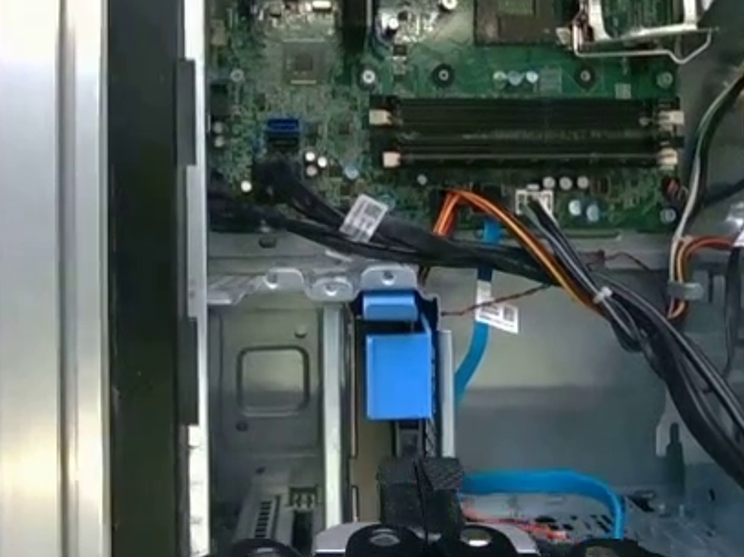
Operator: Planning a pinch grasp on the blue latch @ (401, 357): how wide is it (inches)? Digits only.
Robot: 0.8
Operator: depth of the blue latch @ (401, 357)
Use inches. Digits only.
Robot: 9.0
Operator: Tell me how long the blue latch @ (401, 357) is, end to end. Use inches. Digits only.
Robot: 1.6
